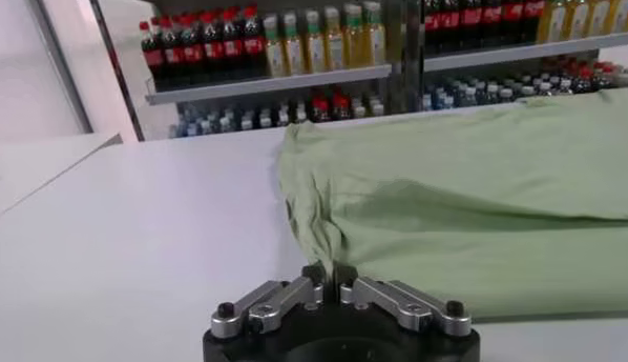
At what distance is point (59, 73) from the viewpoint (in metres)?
1.613

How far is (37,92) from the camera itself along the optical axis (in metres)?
1.576

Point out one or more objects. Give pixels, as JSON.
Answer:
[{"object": "cloth", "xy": [476, 188]}]

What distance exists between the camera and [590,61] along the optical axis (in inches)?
44.14

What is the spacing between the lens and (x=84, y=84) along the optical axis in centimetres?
168.8
